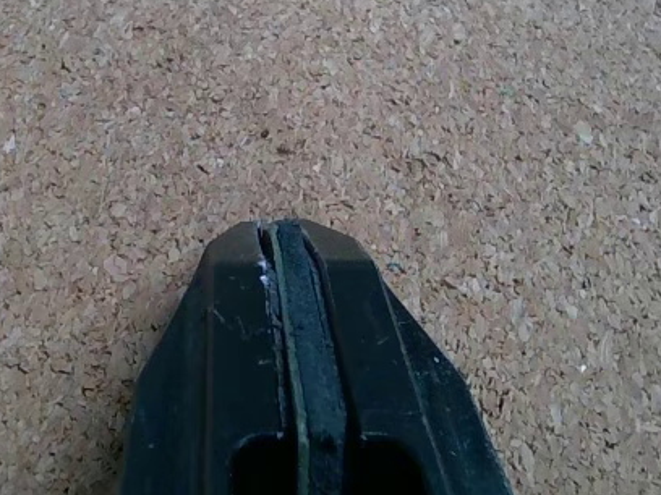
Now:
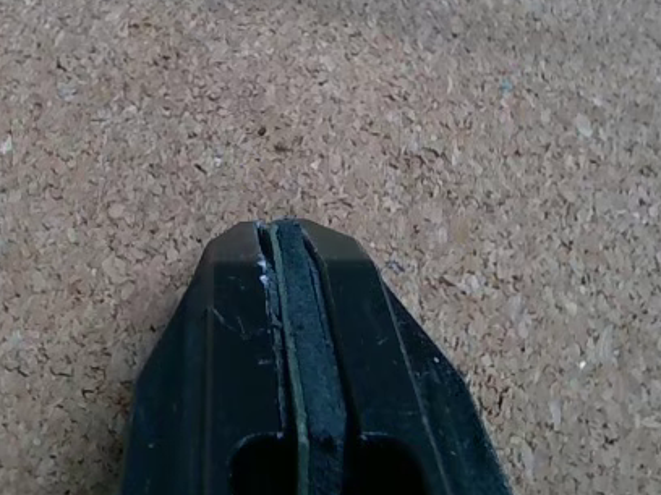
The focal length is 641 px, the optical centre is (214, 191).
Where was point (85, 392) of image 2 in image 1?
[85, 390]
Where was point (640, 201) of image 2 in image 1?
[641, 207]
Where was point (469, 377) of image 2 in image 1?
[469, 380]
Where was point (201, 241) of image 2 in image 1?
[203, 241]
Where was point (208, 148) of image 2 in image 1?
[210, 149]
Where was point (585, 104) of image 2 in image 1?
[586, 111]
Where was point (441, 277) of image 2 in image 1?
[442, 279]
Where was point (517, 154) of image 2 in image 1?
[518, 159]
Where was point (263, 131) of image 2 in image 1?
[265, 134]
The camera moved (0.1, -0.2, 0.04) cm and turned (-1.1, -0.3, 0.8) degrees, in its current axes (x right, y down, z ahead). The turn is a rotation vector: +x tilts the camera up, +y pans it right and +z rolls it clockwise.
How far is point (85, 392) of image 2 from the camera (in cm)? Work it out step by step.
In image 1: (85, 390)
Lens distortion: small
With the camera's turn undone = (85, 390) rotated by (1.1, 0.3, -0.8) degrees = (92, 378)
Shift in y = 378 - 392 = -14 px
Pixels from centre = 378 - 191 = 187 px
Depth = (focal length * move down - pixels from centre * move ahead) / shift = (641 * (-0.2) - 187 * 0.04) / (-14) = (-128.2 - 7.48) / (-14) = -135.68 / (-14) = 9.7 cm
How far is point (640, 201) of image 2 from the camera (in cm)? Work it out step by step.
In image 1: (641, 207)
Lens distortion: too large to triangulate
Estimated depth: about 11.0 cm
